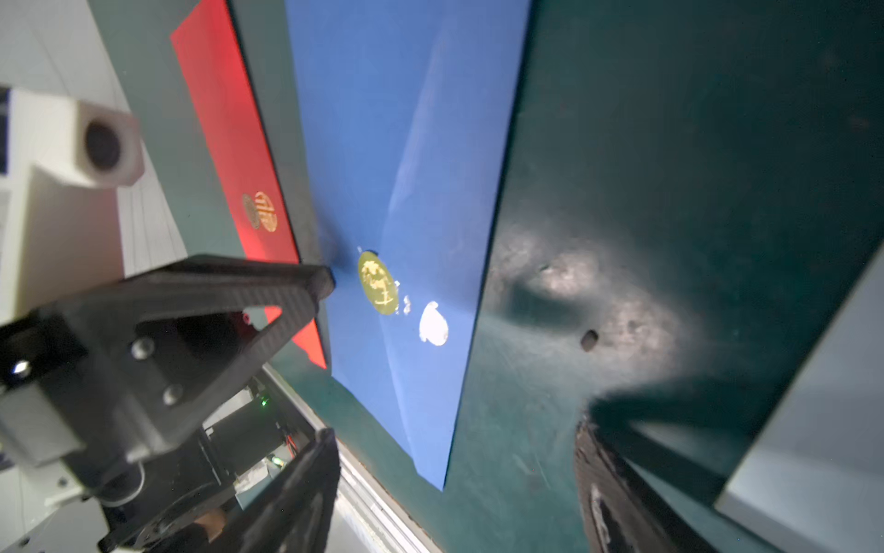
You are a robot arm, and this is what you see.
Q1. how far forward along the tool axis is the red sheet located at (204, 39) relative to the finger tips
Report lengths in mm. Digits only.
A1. 161

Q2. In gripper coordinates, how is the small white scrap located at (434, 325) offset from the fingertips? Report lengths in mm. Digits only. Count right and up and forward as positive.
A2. -7, 9, 47

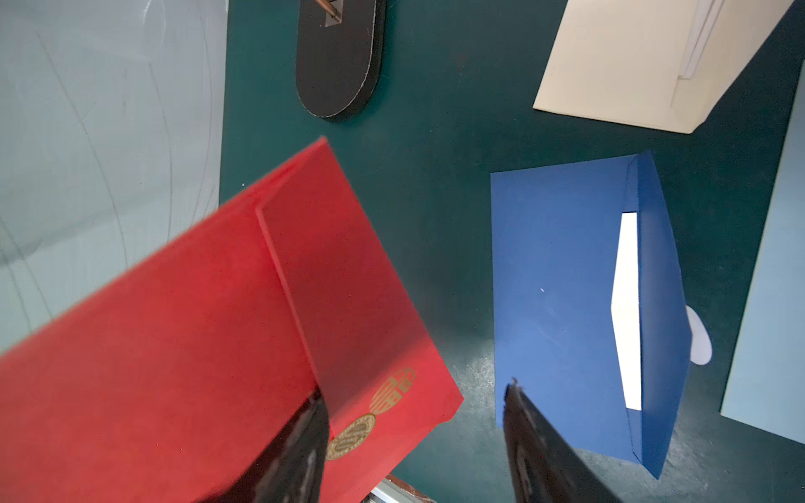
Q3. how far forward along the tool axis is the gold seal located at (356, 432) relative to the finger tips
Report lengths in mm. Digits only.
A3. 16

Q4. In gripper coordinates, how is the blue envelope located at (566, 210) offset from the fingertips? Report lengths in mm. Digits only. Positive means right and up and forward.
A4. 128, 9, 159

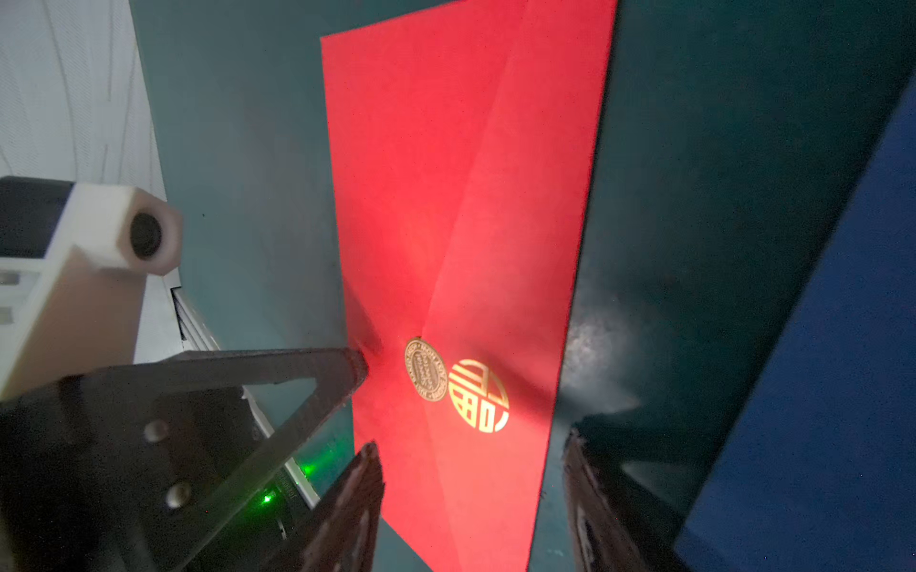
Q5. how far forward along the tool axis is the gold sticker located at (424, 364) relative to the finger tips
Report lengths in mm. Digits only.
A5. 37

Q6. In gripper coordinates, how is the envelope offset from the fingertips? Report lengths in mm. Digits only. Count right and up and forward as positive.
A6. -1, 93, 38

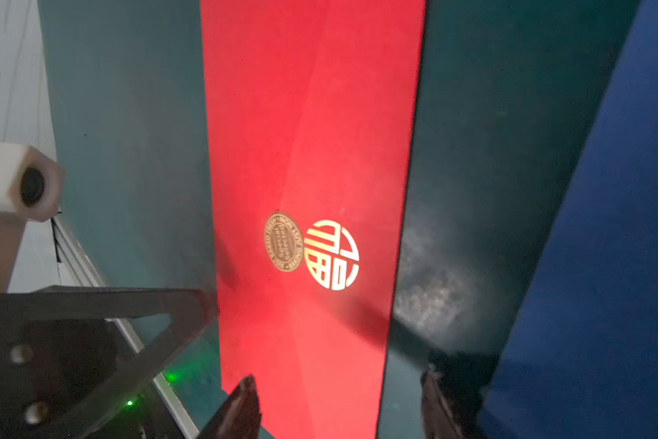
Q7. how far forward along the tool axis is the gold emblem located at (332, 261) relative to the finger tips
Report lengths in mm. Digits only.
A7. 33

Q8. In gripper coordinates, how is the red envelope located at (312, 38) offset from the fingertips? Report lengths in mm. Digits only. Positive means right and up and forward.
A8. -8, 96, 52

